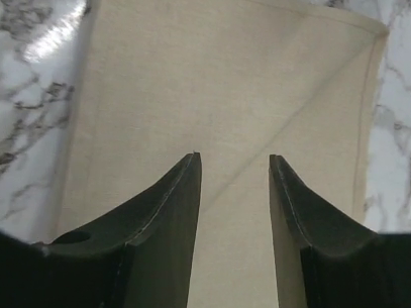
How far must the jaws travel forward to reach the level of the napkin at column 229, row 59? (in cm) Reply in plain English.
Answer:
12 cm more.
